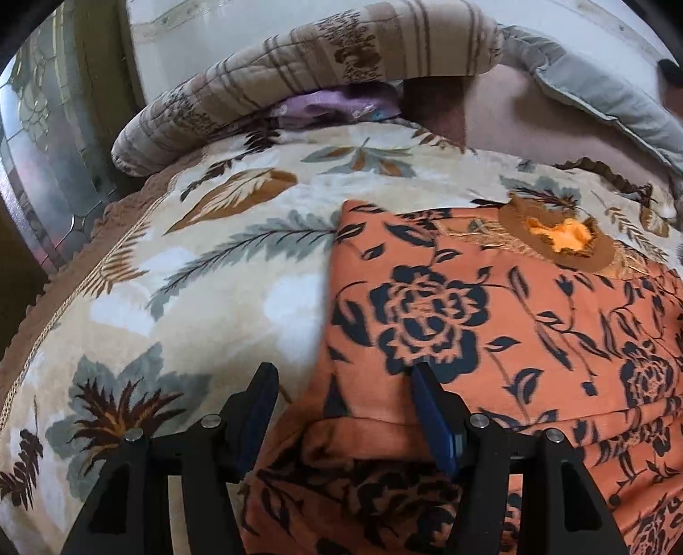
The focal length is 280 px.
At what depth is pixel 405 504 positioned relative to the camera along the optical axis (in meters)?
0.079

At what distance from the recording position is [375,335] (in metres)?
0.130

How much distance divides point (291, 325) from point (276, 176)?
226 millimetres

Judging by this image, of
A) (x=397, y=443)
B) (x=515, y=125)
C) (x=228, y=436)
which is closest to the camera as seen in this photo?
(x=228, y=436)

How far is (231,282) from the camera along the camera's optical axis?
0.663ft

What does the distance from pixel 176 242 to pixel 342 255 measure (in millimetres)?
203

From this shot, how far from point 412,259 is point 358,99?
1.130 feet

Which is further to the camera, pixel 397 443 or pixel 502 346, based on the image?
pixel 502 346

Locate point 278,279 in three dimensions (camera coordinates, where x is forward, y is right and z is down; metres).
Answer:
(0.198, -0.047, 0.002)

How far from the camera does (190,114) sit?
1.155ft

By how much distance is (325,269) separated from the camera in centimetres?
20.4

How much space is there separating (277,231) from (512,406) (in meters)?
0.224

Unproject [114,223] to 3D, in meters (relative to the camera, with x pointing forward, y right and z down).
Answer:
(0.325, -0.365, -0.096)

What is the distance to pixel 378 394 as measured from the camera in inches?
4.31

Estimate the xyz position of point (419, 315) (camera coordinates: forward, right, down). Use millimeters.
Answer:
(141, 41, 20)

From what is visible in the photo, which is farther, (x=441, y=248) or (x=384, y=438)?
(x=441, y=248)

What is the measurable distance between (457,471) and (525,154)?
52.8 centimetres

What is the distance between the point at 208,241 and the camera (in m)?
0.250

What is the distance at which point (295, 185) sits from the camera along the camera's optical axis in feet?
1.007

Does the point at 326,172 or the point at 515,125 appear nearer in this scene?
the point at 326,172

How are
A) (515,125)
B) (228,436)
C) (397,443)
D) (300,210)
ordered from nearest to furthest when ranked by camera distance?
(228,436)
(397,443)
(300,210)
(515,125)

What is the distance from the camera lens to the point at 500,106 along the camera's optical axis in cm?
36.2

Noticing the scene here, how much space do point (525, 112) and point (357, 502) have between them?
1.911 ft
